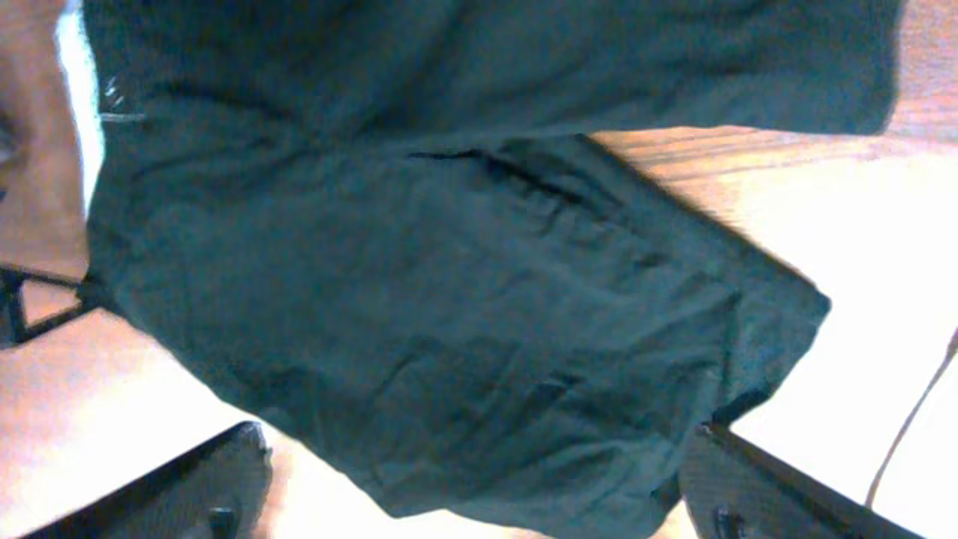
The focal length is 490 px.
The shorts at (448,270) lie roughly 8.8 inches from the fingertips.
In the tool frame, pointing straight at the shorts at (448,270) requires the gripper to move down.
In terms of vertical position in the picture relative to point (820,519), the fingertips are further up.
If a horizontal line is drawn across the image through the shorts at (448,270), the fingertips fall below it.
